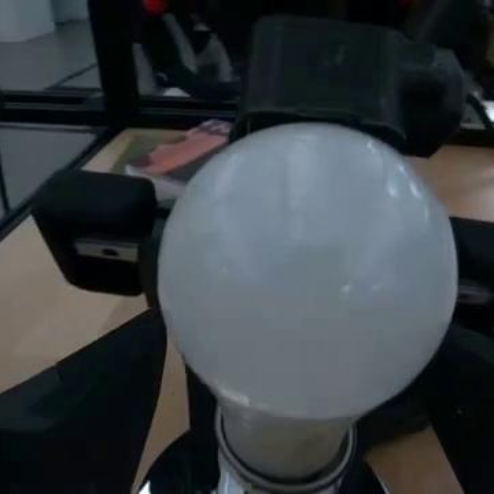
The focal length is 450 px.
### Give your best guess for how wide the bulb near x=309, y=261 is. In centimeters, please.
5.0 cm

